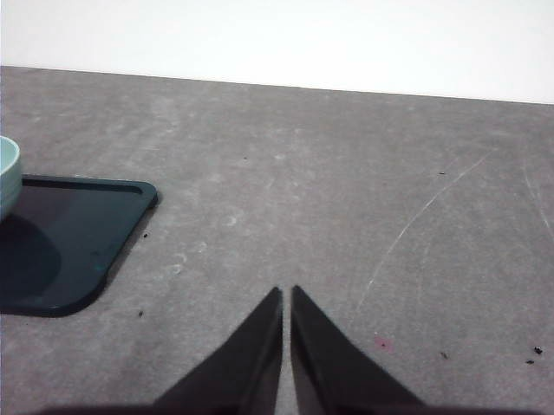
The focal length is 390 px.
Can you tell how far the surface at (307, 325) is from the camera in millimeters? Answer in a sentence.
The surface at (307, 325) sits 95 mm from the camera.
What distance separates the surface at (399, 264) from the camera in millimeters? Answer in a sentence.
In this image, the depth of the surface at (399, 264) is roughly 306 mm.
Which is at less depth: the surface at (181, 331) or the surface at (276, 268)? Answer in a sentence.
Comparing the surface at (181, 331) with the surface at (276, 268), the nearer to the camera is the surface at (181, 331).
Say the depth of the surface at (116, 126). Report lengths in millimeters. Answer in a sentence.
The surface at (116, 126) lies at roughly 509 mm from the camera.
